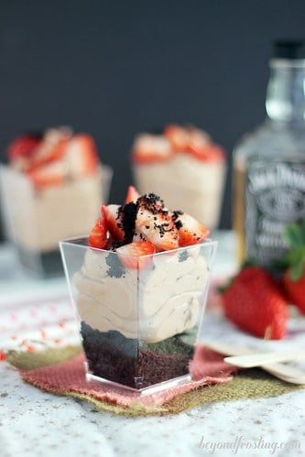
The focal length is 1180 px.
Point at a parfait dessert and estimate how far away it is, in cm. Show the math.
Pixel: (139, 291)
Opposite edges: (134, 388), (145, 194)
Apparent size = sqrt((145 - 134)**2 + (388 - 194)**2) = 194 px
True size ~ 9.1 cm
Depth = focal length * true size / apparent size = 1180 * 9.1 / 194 = 55.4 cm
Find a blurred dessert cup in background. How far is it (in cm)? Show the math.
Pixel: (182, 170)
Opposite edges: (139, 134), (221, 204)
Apparent size = sqrt((221 - 139)**2 + (204 - 134)**2) = 108 px
True size ~ 7.5 cm
Depth = focal length * true size / apparent size = 1180 * 7.5 / 108 = 81.9 cm
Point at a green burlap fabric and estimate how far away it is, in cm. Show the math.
Pixel: (180, 402)
Opposite edges: (7, 358), (301, 388)
Apparent size = sqrt((301 - 7)**2 + (388 - 358)**2) = 296 px
True size ~ 14.0 cm
Depth = focal length * true size / apparent size = 1180 * 14.0 / 296 = 55.8 cm
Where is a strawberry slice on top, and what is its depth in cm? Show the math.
Pixel: (157, 228)
Opposite edges: (138, 211), (178, 246)
Apparent size = sqrt((178 - 138)**2 + (246 - 211)**2) = 53 px
True size ~ 2.5 cm
Depth = focal length * true size / apparent size = 1180 * 2.5 / 53 = 55.7 cm
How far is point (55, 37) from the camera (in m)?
0.867
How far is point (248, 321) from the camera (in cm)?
65.1
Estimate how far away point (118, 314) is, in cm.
54.6
